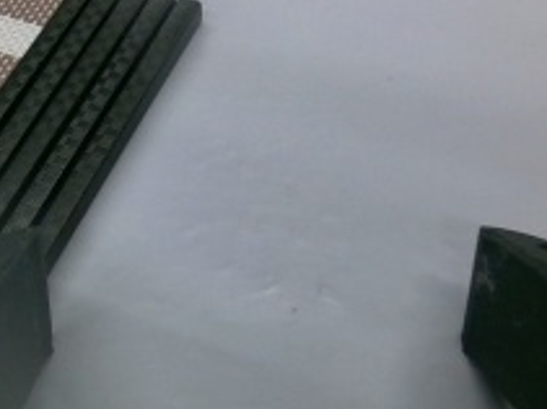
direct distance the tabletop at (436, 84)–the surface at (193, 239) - 0.069m
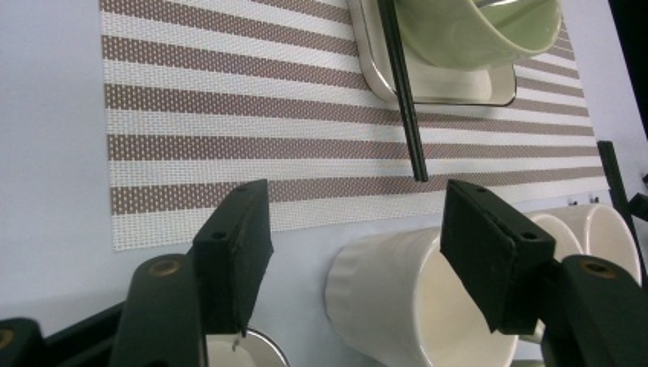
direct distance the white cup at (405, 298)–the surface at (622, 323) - 0.069m
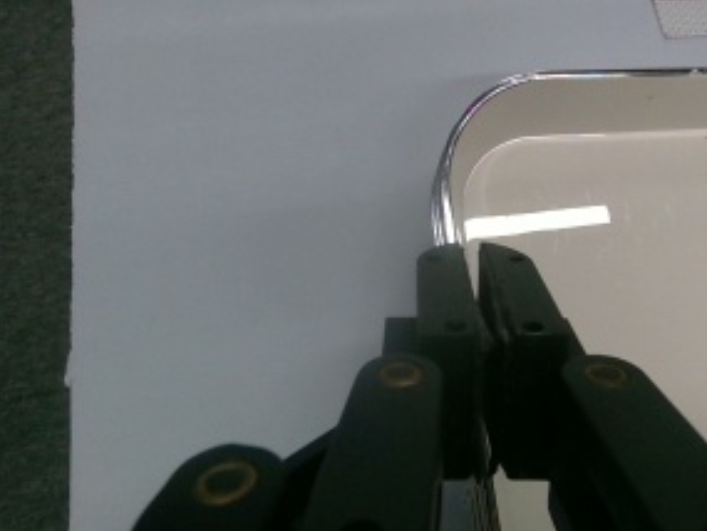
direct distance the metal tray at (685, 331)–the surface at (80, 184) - 0.169m
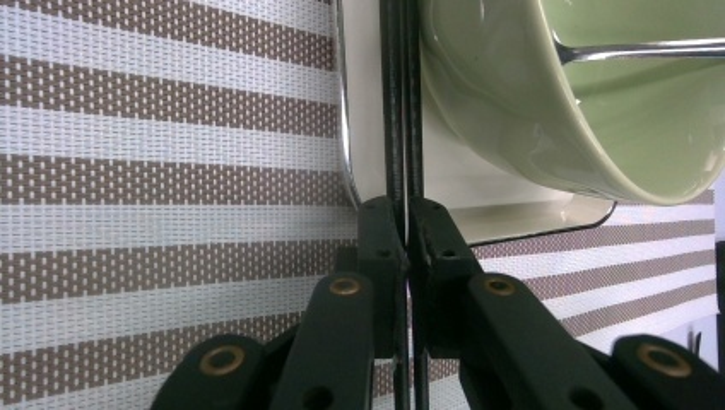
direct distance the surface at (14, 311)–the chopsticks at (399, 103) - 0.102m
